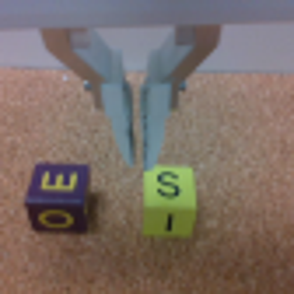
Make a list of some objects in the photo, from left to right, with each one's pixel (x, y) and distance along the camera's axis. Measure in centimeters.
1. purple letter cube: [57, 197]; 22.9 cm
2. yellow letter cube: [169, 194]; 23.7 cm

